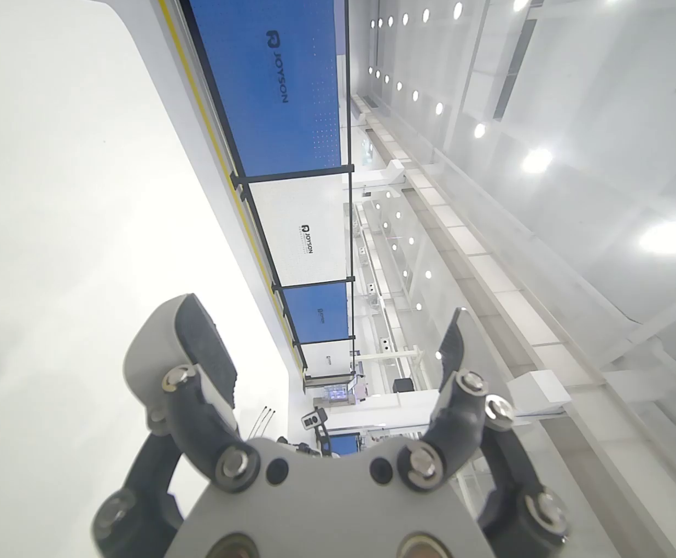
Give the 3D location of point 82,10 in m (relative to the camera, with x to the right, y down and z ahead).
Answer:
(-0.233, -0.243, 0.210)

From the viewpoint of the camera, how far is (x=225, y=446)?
6.4 cm

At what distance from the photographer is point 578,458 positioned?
275.3 centimetres

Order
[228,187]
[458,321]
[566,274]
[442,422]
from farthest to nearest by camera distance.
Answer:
[566,274], [228,187], [458,321], [442,422]

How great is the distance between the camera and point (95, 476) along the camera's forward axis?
19.2 centimetres

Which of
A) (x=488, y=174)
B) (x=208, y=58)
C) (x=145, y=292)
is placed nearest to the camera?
(x=145, y=292)

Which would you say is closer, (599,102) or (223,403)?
(223,403)

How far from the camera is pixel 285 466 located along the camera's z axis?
0.059 metres

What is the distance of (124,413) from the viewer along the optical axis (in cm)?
22.4

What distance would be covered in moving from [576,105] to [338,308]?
10.525 ft

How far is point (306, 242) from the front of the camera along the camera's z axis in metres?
2.006

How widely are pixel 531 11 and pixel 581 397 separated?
4302 millimetres

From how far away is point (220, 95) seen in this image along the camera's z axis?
1.387 meters

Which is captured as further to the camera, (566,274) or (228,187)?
(566,274)

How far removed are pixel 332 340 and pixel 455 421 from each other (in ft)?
9.425

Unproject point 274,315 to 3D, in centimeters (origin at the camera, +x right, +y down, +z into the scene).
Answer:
(-65.9, 37.5, 244.3)

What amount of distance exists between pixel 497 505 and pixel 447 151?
18.422 feet

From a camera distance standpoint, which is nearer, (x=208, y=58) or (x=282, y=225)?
(x=208, y=58)

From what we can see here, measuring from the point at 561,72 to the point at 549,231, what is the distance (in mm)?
1684

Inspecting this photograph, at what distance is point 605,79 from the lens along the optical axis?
2.423 metres

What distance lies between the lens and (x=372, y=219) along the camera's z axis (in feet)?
21.398

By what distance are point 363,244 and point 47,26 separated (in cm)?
613.3

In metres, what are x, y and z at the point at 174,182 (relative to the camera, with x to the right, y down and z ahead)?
(-0.226, -0.131, 0.321)
